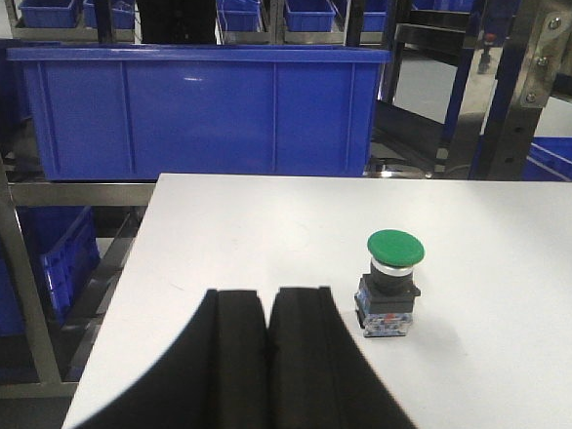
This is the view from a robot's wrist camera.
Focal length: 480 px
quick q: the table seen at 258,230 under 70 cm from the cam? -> Yes.
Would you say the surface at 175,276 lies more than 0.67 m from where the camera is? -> No.
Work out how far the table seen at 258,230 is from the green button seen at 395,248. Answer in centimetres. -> 17.0 cm.
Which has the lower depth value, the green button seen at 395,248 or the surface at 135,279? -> The green button seen at 395,248.
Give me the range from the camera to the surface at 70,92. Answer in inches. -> 22.8 in.
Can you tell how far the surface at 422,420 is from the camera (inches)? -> 11.7 in.
